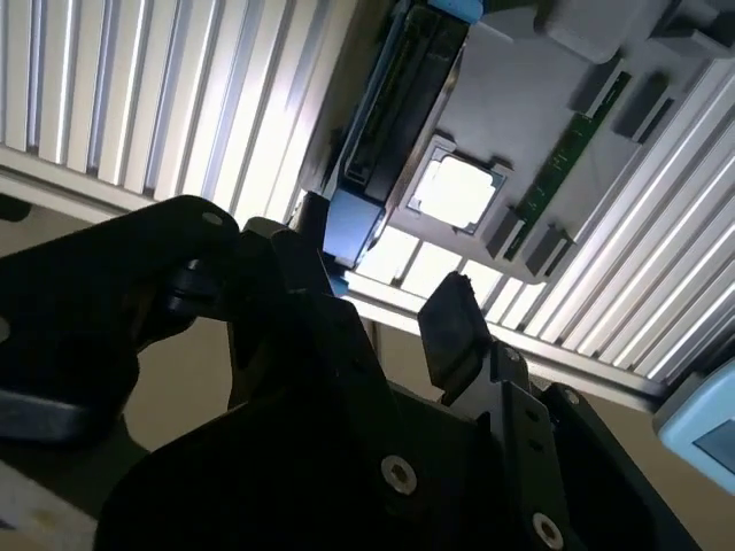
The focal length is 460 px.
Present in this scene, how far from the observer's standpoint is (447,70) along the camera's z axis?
152mm

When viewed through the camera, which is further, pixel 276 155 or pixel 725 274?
pixel 725 274

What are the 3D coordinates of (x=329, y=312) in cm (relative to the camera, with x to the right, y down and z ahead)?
(-0.7, 0.8, 9.2)

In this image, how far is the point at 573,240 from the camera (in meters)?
0.332

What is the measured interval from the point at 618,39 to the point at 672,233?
15.7cm

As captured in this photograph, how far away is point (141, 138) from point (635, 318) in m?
0.416

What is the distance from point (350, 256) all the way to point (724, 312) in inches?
14.52

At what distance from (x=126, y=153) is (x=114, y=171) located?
0.018 metres

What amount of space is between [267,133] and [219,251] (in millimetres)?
235

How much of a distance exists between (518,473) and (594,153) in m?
0.289

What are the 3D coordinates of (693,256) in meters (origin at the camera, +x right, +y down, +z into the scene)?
(0.258, -0.013, 0.355)

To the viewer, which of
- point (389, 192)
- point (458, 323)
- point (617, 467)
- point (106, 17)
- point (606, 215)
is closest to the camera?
point (617, 467)

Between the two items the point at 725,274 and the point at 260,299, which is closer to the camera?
the point at 260,299

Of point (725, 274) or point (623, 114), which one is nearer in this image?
point (623, 114)

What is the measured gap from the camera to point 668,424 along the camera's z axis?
40.0 cm

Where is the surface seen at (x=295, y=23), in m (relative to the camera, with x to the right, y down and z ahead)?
(-0.043, -0.154, 0.279)

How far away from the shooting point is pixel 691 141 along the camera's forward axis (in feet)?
1.016

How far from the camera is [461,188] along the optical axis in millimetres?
314

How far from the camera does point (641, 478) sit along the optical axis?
95mm

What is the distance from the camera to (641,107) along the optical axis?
0.920ft

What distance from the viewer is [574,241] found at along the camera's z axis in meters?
0.328

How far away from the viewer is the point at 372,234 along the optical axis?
0.182m

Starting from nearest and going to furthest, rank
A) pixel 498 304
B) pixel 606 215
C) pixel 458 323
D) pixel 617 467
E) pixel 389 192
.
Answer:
1. pixel 617 467
2. pixel 458 323
3. pixel 389 192
4. pixel 606 215
5. pixel 498 304
